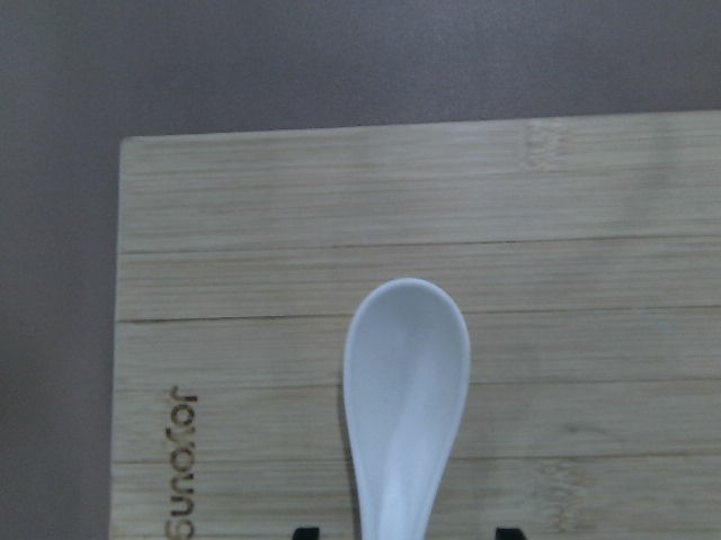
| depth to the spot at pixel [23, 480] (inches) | 7.2 |
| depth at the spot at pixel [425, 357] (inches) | 6.2 |
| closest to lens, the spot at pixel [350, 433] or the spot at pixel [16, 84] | spot at pixel [350, 433] |
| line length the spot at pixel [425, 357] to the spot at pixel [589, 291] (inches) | 2.2 |
